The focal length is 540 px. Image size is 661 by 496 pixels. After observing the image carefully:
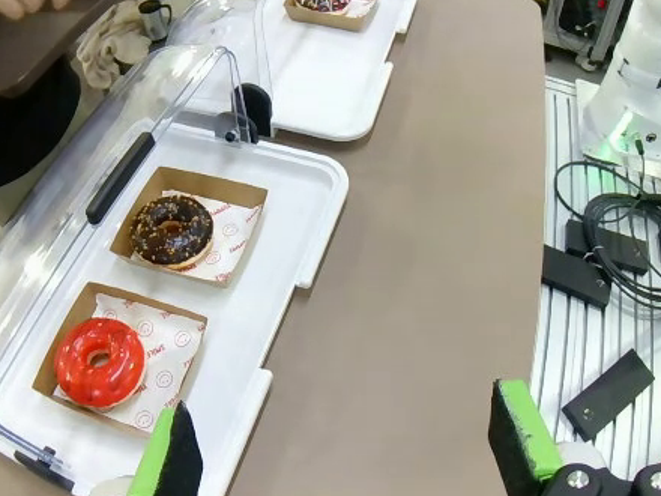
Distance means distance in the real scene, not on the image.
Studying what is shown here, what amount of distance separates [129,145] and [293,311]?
0.24 m

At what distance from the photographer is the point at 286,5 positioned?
0.84 metres

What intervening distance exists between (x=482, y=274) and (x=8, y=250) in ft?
1.58

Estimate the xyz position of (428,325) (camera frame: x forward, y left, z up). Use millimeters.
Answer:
(564, -104, -81)

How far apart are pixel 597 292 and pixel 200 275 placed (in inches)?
22.19

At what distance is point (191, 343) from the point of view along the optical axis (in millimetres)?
530

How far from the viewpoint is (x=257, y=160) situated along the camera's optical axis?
2.179 ft

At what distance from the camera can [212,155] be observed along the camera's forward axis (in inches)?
26.24

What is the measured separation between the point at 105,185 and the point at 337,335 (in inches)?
10.96

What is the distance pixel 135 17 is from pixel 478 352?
1.55m

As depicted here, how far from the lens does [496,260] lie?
613 mm

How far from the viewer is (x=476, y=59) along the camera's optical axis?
2.742 feet

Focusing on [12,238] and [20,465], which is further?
[20,465]

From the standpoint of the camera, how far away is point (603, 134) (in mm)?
928

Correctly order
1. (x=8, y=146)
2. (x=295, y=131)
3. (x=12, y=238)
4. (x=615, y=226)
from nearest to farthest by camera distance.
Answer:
(x=12, y=238) → (x=295, y=131) → (x=8, y=146) → (x=615, y=226)

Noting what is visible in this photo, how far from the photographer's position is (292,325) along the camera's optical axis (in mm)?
556

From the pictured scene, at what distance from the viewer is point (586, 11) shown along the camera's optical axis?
2.27m

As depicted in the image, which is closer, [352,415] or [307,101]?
[352,415]

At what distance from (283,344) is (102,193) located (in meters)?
0.25

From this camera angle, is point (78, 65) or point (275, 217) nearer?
point (275, 217)

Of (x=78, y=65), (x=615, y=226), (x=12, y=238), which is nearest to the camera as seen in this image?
(x=12, y=238)

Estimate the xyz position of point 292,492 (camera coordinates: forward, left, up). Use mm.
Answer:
(460, 32, -221)

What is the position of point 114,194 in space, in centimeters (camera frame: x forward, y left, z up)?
(39.3, 16.4, 4.1)
